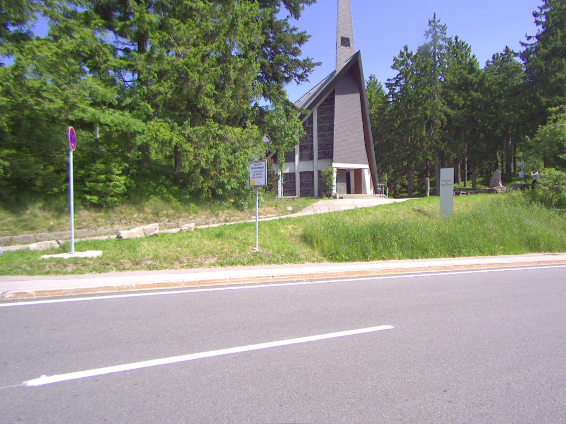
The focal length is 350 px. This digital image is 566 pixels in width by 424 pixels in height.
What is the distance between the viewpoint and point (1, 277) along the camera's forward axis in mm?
7327

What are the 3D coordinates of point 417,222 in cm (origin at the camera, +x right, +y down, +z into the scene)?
(576, 43, 1475)

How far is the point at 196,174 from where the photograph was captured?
54.5ft

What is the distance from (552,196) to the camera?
2099 cm

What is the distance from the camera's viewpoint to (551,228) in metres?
17.7

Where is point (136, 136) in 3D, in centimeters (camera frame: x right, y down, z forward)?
(-636, -313, 1532)

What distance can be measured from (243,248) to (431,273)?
17.7 ft

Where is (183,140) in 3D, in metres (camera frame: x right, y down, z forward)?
(-4.38, -3.04, 15.55)

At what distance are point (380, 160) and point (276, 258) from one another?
45483mm

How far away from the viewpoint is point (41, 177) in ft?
47.8

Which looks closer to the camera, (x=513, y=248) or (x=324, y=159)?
(x=513, y=248)

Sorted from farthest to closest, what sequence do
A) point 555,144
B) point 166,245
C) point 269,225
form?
point 555,144
point 269,225
point 166,245

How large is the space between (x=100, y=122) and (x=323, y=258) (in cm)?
1028

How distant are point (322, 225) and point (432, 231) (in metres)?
5.00

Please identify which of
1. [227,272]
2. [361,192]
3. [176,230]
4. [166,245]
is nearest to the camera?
[227,272]

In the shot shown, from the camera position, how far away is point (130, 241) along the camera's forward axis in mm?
10148

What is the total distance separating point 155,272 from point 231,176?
10.4 m

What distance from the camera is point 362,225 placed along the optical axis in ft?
41.2

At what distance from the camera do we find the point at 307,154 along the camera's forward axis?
116 ft

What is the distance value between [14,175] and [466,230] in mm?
20092

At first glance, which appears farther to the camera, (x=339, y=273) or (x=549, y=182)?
(x=549, y=182)

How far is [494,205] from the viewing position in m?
19.3

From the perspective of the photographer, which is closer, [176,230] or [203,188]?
[176,230]
